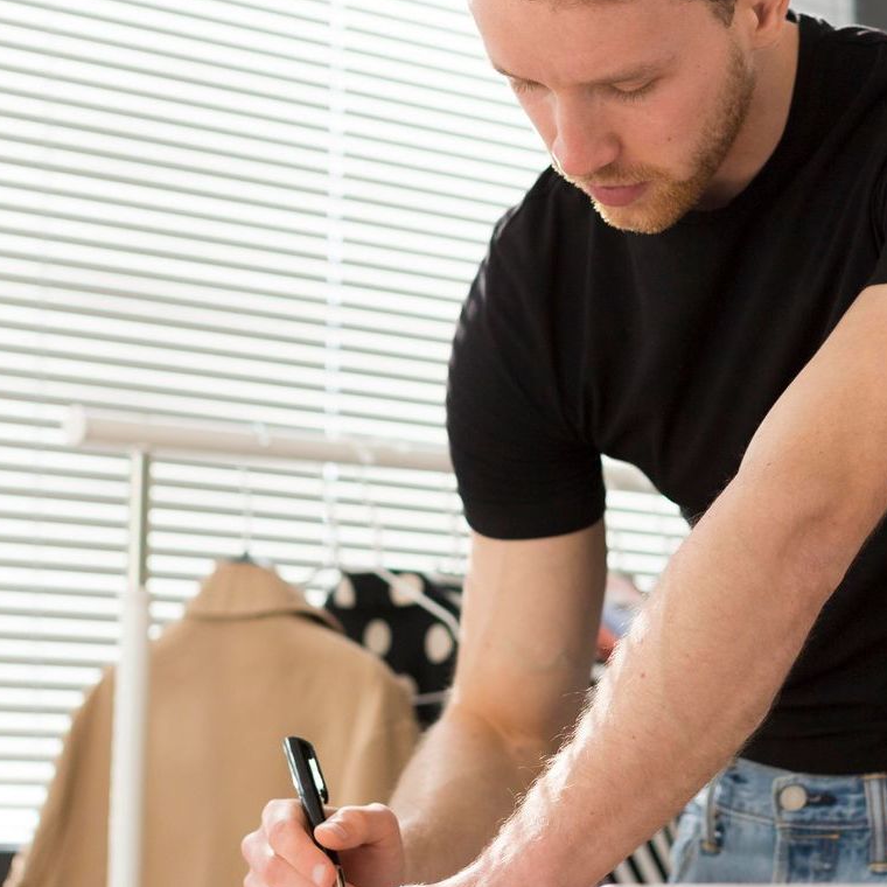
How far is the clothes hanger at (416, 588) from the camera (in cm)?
209.6
